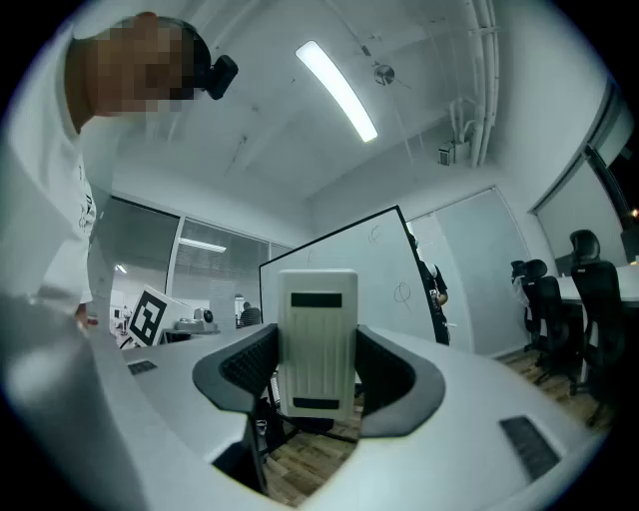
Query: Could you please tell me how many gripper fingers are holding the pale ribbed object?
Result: Two
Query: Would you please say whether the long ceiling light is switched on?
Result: Yes, it is on
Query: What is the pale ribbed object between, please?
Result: The two dark gripper fingers
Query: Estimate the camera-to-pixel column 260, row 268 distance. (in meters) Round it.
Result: 1.3 m.
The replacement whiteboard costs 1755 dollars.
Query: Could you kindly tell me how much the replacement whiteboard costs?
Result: 1755 dollars
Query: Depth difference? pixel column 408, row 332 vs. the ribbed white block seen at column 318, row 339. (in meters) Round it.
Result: 0.5 m.
